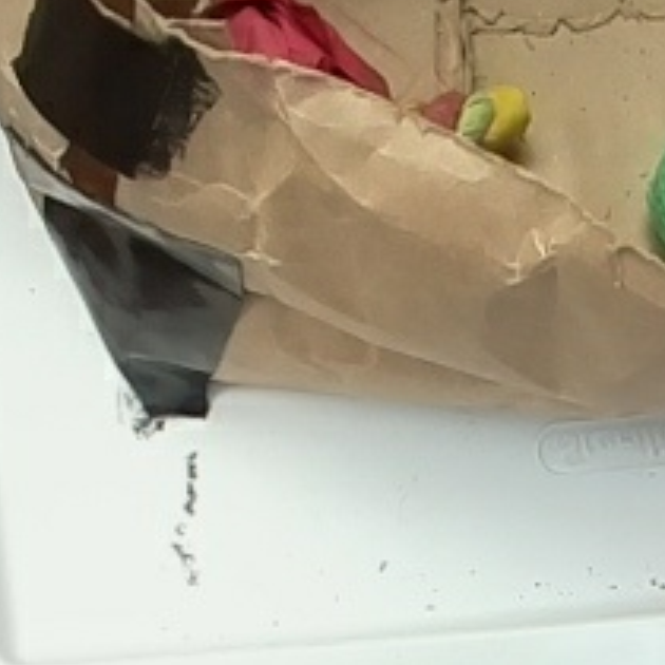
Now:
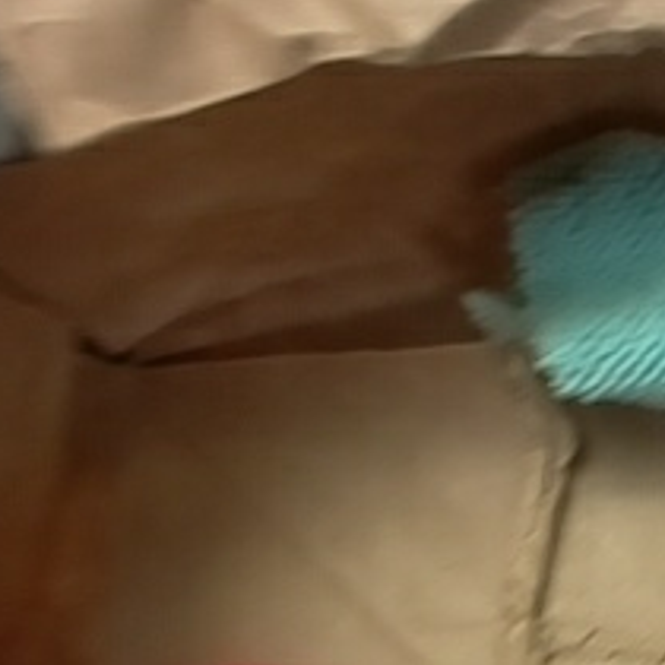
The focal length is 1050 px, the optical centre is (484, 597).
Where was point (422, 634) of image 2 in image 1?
[385, 19]
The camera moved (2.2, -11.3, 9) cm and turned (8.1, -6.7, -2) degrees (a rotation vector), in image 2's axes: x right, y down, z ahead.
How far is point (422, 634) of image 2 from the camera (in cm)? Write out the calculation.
Match in image 1: (385, 19)
Lens distortion: too large to triangulate
Estimated depth ≈ 18.5 cm
